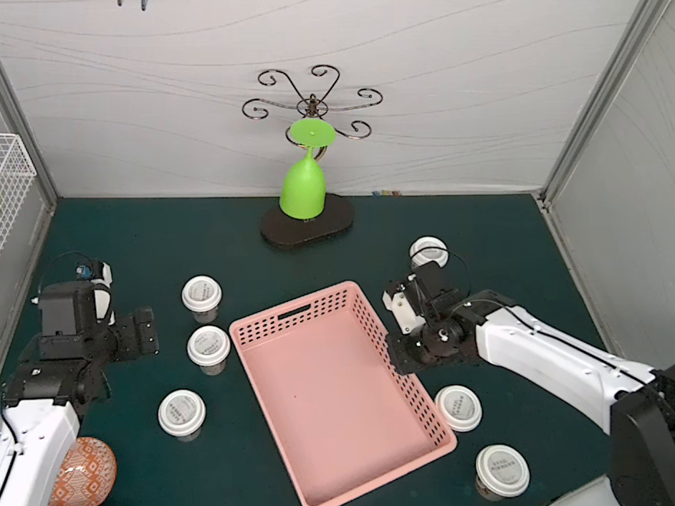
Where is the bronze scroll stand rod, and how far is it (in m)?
(318, 111), 0.941 m
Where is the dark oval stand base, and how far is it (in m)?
(279, 229), 1.170 m
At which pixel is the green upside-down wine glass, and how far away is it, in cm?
(302, 185), 92.4 cm
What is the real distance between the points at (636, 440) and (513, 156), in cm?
86.6
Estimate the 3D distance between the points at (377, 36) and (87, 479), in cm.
91.5
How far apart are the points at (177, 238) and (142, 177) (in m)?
0.183
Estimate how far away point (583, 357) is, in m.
0.527
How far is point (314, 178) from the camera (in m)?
0.919
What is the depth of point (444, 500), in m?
0.812
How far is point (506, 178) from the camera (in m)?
1.259
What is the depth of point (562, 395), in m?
0.539
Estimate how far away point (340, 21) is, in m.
0.943
